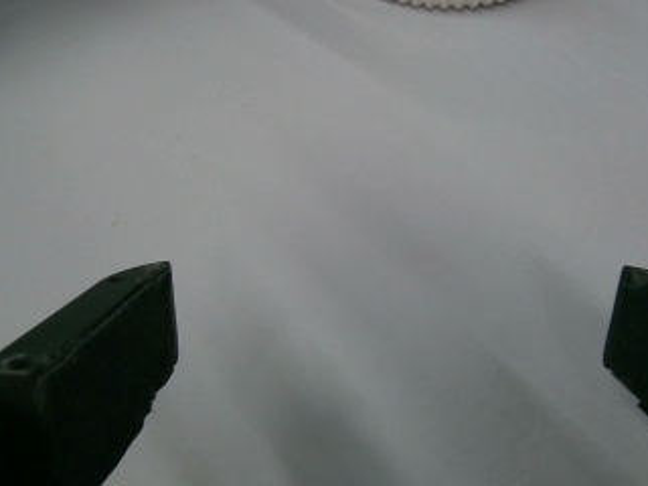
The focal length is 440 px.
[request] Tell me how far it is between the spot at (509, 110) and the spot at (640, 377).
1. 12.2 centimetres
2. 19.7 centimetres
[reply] 1
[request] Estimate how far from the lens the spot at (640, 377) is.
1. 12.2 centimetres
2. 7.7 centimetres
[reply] 2
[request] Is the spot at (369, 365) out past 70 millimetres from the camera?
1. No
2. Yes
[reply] 2
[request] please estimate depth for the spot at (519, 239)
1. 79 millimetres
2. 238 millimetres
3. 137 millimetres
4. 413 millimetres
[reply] 3
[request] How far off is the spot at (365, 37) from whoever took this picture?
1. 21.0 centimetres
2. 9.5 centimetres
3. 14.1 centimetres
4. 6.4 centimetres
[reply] 1
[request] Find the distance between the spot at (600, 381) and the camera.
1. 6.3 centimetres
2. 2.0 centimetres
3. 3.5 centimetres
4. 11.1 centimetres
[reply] 4
